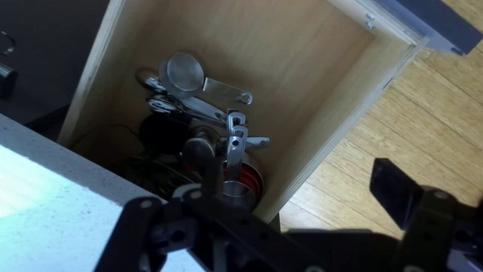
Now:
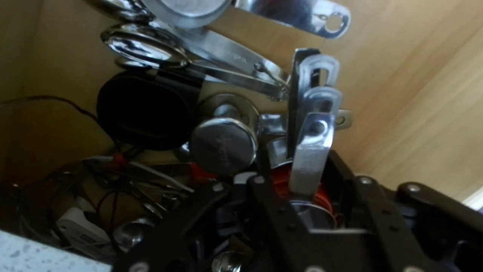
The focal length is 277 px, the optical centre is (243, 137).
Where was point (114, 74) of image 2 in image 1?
[149, 115]
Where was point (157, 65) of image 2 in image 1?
[169, 112]
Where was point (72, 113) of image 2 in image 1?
[126, 133]
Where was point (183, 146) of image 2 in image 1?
[180, 153]
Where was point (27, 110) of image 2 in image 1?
[105, 131]
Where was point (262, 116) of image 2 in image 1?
[221, 138]
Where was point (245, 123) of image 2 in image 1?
[209, 141]
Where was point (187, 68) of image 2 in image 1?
[183, 113]
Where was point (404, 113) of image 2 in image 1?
[297, 140]
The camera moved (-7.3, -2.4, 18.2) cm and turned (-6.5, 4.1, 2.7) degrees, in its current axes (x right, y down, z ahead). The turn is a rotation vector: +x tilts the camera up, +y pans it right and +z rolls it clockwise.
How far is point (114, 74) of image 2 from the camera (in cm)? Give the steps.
In image 1: (149, 115)
Lens distortion: small
With the camera's turn undone = (149, 115) rotated by (6.5, -4.1, -2.7) degrees = (123, 87)
Shift in y = 87 - 74 = 13 px
Pixels from centre = 87 - 137 = -50 px
Depth = (focal length * move down - pixels from centre * move ahead) / shift = (277 * (-2.4) - (-50) * 18.2) / 13 = (-664.8 - (-910)) / 13 = 245.2 / 13 = 18.9 cm
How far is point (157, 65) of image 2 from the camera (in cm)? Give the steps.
In image 1: (169, 112)
Lens distortion: small
With the camera's turn undone = (169, 112) rotated by (6.5, -4.1, -2.7) degrees = (144, 83)
Shift in y = 83 - 65 = 18 px
Pixels from centre = 83 - 137 = -54 px
Depth = (focal length * move down - pixels from centre * move ahead) / shift = (277 * (-2.4) - (-54) * 18.2) / 18 = (-664.8 - (-982.8)) / 18 = 318 / 18 = 17.7 cm
